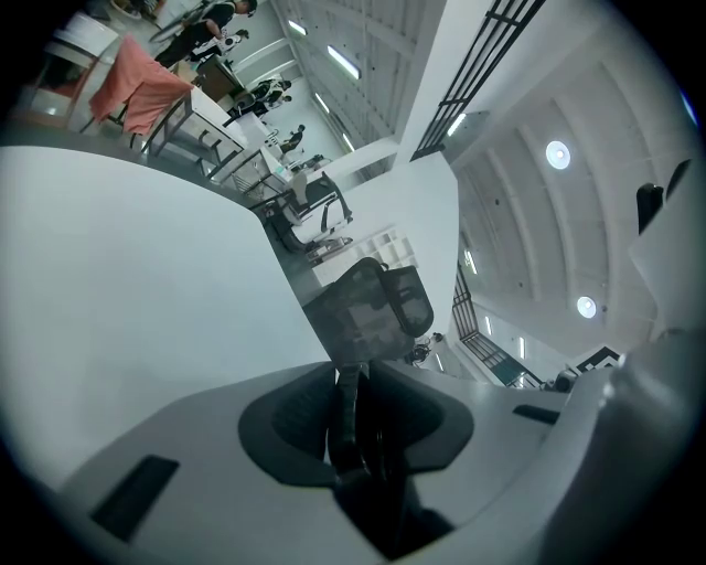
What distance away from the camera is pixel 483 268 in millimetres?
6445

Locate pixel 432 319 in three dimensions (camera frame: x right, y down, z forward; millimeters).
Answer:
(388, 198, 730)

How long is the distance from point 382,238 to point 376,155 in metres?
1.57

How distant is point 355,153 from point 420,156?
6.307 feet

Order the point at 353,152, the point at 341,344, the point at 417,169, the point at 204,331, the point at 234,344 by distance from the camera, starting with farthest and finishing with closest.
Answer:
the point at 417,169 > the point at 353,152 > the point at 341,344 > the point at 234,344 > the point at 204,331

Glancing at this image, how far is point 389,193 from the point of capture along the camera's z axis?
330.4cm

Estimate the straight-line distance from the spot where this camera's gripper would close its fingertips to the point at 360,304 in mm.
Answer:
612

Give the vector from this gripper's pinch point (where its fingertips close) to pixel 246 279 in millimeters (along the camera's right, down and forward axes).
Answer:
(-219, -49, 198)

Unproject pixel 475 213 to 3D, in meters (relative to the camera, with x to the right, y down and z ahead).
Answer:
(5.037, -2.578, 5.572)

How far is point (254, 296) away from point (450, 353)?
7.02 metres

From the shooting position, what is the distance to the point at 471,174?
4784mm

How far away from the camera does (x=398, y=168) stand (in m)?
3.23

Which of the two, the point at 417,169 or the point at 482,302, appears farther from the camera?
the point at 482,302

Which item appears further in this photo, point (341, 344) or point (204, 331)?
point (341, 344)

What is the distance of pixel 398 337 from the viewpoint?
0.76 meters

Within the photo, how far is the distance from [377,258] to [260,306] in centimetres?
320.3

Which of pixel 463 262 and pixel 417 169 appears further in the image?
pixel 463 262

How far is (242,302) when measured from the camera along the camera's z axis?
10.65 inches

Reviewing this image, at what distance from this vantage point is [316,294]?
104.05 inches

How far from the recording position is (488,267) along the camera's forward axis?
6.15 meters

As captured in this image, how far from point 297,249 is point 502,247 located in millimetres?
7029

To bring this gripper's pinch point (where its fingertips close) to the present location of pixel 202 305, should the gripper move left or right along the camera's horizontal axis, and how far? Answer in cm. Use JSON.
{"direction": "left", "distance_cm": 22.2}

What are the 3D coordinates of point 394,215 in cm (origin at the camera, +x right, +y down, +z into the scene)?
(92.0, -130.3, 334.1)

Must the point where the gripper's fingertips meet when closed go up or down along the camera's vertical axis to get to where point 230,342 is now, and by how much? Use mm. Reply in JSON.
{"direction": "down", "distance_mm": 44}

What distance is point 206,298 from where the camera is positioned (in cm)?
20.6

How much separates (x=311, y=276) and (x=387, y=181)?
2.57 metres

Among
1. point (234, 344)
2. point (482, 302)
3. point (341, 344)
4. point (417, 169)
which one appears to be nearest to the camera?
point (234, 344)
